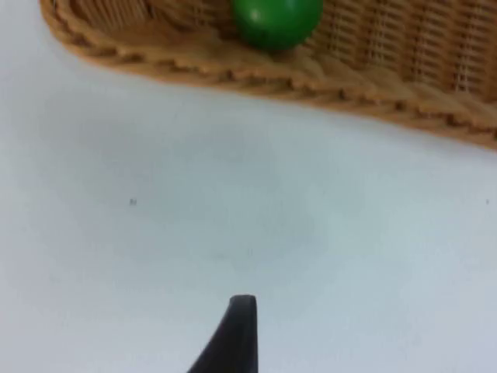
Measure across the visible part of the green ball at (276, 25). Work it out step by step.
Physical size ≈ 4.0 cm
Endpoints: (237, 25), (316, 25)
Size in pixels = 316 − 237 = 79 px
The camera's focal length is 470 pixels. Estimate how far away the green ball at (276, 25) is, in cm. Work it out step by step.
Depth = focal length × physical size ÷ size in pixels = 470 × 4.0 ÷ 79 = 23.8 cm
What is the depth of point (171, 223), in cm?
27.9
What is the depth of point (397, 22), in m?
0.263
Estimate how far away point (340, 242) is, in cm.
28.0
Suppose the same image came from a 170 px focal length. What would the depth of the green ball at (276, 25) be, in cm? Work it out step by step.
Depth = focal length × physical size ÷ size in pixels = 170 × 4.0 ÷ 79 = 8.6 cm
